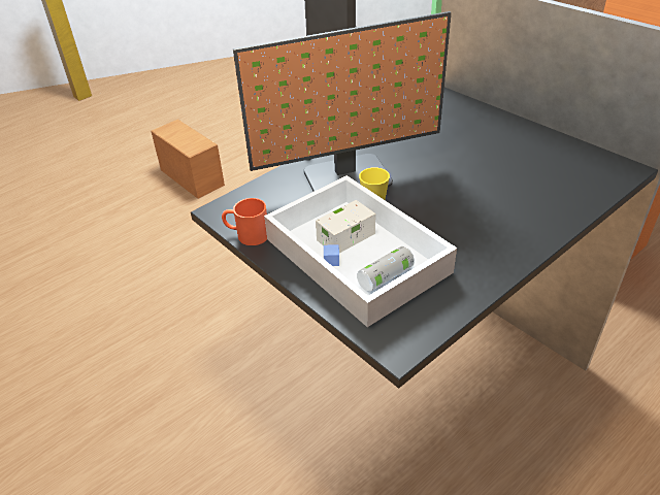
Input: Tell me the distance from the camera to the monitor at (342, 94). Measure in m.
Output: 1.55m
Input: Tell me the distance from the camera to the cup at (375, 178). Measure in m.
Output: 1.62m
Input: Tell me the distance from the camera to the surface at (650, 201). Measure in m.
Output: 1.76m
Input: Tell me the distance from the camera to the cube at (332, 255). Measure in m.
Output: 1.42m
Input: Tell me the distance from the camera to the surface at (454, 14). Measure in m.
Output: 1.94m
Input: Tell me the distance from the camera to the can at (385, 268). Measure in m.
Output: 1.36m
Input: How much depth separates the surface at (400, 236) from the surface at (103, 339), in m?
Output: 0.92m
